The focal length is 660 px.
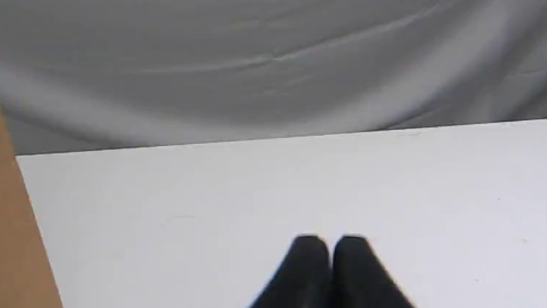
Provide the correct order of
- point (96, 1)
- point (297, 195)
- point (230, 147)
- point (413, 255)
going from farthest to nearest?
point (96, 1) > point (230, 147) > point (297, 195) > point (413, 255)

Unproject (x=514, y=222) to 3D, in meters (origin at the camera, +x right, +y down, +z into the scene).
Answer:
(0.192, 0.055, 0.520)

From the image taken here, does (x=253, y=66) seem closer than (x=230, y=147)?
No

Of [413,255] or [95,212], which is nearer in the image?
[413,255]

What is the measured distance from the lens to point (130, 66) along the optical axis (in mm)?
1235

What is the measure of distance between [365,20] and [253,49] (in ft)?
0.69

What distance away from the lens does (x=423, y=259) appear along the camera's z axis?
492 millimetres

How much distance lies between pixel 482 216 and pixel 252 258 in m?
0.19

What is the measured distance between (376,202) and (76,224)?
0.26m

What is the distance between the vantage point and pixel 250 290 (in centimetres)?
48.1

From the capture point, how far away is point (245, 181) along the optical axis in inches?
24.90

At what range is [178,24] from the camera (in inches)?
46.59

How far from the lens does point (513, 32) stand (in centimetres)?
123.1

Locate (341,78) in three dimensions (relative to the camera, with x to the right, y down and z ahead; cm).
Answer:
(13.0, -14.4, 125.8)

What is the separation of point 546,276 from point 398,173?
7.38 inches

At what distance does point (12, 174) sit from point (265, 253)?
21.2 cm

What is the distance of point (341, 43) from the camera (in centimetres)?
121.4

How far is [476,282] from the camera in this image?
0.46 m

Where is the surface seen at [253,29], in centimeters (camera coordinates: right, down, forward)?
(-3.6, -22.4, 119.3)

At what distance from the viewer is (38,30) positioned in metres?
1.18

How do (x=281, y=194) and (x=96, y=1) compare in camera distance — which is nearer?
(x=281, y=194)

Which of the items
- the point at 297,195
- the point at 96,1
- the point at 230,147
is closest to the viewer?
the point at 297,195

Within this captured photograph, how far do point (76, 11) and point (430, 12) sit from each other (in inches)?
24.61
